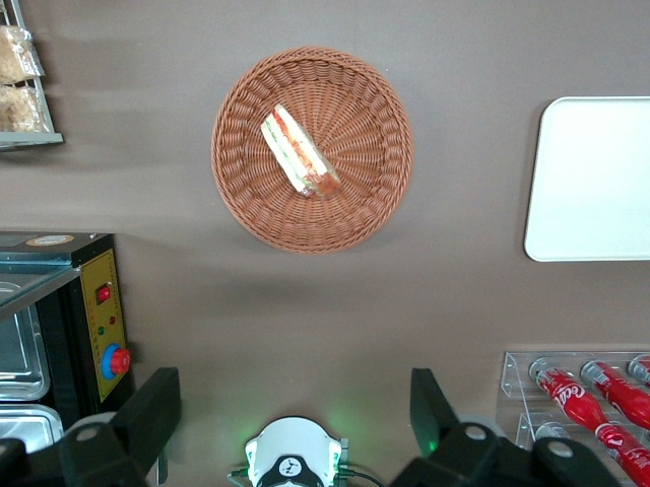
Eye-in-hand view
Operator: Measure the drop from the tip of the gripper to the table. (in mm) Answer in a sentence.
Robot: The drop is 500 millimeters.
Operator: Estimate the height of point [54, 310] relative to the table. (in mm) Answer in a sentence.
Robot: Its height is 138 millimeters.
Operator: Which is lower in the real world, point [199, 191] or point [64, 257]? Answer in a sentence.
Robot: Point [199, 191] is lower.
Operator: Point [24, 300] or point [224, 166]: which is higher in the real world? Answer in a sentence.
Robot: Point [24, 300] is higher.
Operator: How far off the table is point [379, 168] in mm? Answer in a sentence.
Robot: Its height is 16 millimeters.
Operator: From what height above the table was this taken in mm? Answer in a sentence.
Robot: It's 642 millimeters up.
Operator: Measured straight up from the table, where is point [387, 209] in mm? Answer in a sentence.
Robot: It's 45 millimeters up.
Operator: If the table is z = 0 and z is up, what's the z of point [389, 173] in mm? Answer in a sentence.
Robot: It's 28 millimeters up.
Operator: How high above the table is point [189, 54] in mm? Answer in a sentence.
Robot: It's 0 millimeters up.
